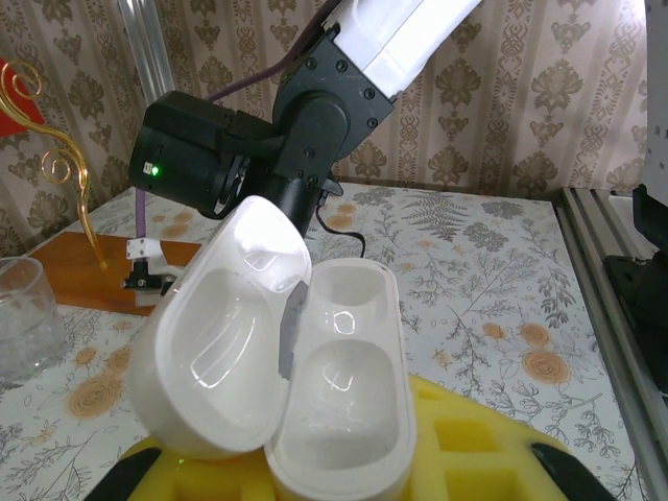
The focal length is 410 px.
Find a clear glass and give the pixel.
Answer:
(21,324)

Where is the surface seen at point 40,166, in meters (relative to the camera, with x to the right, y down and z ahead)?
(-0.426, -0.121, 0.577)

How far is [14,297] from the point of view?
332 millimetres

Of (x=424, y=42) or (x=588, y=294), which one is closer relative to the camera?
(x=424, y=42)

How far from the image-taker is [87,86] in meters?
0.635

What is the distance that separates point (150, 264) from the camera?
1.018 ft

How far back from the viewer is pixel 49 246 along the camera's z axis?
530mm

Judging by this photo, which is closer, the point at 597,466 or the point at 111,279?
the point at 597,466

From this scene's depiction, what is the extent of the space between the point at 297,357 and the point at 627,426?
1.184ft

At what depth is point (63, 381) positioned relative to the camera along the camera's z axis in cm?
36.7

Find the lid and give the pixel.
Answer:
(214, 344)

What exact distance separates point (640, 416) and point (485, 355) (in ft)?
0.406

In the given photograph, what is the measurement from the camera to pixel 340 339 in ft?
0.242

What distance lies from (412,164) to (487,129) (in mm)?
135

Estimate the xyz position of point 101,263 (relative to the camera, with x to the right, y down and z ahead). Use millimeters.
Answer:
(-286, 15, 490)

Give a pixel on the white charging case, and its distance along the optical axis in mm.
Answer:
[339,386], 65 mm

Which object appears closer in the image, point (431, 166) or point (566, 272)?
point (566, 272)

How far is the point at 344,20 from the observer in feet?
0.728

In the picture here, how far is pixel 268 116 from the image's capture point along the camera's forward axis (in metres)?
0.748

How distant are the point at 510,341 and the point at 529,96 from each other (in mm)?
408
